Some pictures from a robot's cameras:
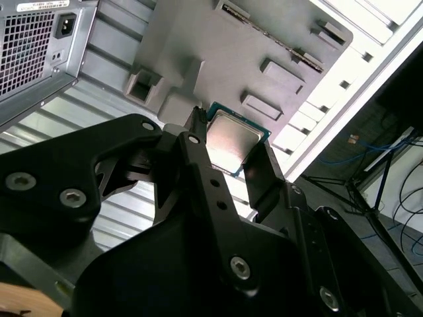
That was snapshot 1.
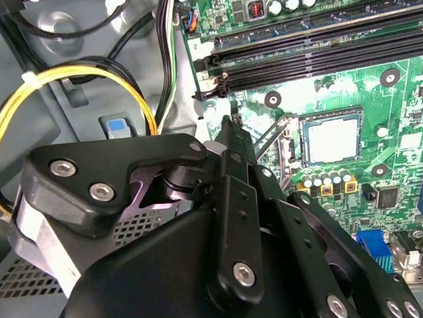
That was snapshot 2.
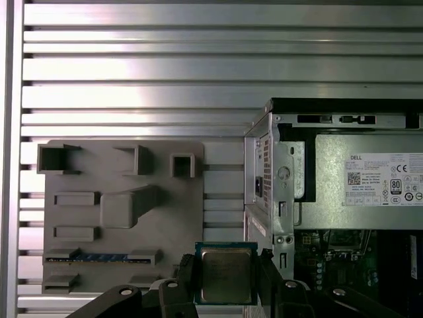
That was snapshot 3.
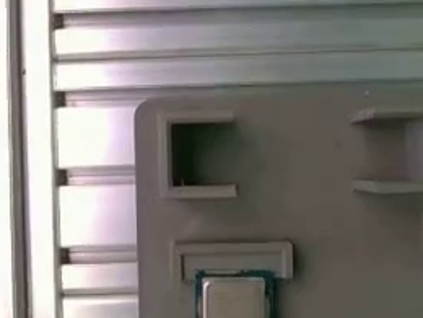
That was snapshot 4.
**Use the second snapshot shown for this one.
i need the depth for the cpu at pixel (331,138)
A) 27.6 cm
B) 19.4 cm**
B)

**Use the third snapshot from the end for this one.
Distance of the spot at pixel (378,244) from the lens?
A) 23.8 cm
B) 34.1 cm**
A)

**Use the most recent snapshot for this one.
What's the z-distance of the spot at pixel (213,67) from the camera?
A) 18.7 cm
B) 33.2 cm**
B)

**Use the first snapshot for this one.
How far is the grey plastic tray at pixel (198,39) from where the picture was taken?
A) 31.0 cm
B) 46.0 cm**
A)

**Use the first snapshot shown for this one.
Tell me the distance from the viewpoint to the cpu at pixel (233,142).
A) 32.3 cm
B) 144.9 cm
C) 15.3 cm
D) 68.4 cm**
C)

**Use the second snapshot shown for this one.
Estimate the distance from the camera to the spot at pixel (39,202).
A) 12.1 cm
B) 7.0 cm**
B)

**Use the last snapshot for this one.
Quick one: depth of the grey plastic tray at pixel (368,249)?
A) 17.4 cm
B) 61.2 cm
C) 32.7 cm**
C)

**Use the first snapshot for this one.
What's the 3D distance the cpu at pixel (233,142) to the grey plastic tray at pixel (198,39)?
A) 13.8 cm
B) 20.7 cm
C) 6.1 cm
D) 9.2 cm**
B)

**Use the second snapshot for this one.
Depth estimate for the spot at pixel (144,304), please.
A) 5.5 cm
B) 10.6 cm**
A)

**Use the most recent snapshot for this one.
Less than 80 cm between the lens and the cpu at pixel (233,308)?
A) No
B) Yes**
B)

